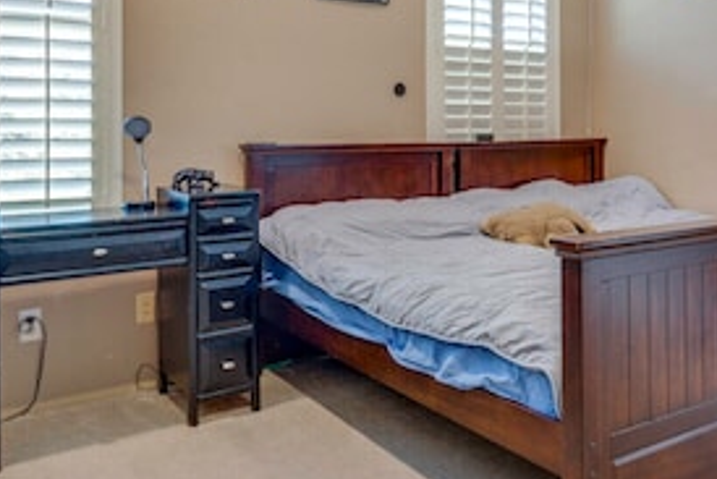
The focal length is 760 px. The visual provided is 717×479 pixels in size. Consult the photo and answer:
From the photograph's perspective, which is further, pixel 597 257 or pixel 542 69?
pixel 542 69

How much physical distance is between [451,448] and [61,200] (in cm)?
184

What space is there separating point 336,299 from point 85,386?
1.20m

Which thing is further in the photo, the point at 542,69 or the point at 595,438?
the point at 542,69

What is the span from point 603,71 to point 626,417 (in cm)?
322

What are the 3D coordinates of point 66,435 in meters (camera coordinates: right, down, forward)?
(-1.05, 0.69, 3.10)

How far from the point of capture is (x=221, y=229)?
3.10 metres

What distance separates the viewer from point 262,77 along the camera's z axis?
12.0 ft

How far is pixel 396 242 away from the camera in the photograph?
3264 mm

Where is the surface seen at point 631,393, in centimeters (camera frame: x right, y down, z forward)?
(69, 38, 190)

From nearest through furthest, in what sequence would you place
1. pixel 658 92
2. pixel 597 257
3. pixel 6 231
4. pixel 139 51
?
pixel 597 257 → pixel 6 231 → pixel 139 51 → pixel 658 92

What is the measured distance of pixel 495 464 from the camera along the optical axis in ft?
8.85

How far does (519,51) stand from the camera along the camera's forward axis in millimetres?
4350

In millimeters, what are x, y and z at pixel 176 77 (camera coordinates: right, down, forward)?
(-800, -743, 3444)

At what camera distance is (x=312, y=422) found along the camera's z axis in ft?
10.2

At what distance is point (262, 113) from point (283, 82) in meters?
0.19

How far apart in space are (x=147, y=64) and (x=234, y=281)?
1046 mm

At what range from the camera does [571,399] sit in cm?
183

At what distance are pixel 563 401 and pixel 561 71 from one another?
10.3 ft

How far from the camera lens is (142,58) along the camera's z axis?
3.35 metres

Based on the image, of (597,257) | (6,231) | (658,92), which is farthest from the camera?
(658,92)

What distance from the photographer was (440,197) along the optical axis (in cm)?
399

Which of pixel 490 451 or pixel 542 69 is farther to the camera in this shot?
pixel 542 69
